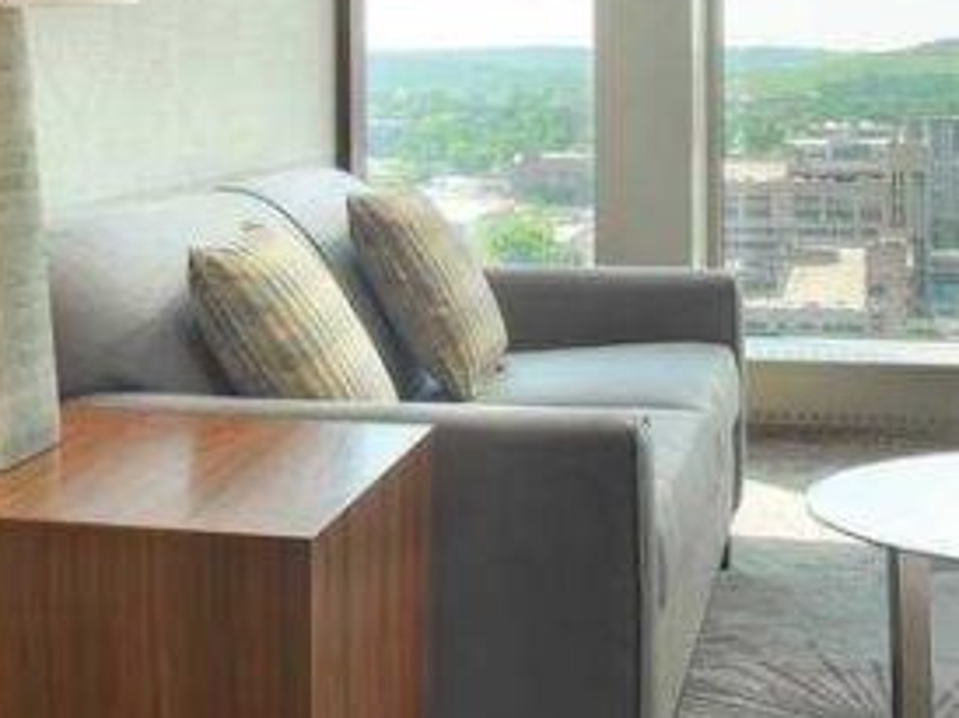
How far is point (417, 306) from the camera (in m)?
3.369
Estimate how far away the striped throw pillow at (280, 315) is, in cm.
263.9
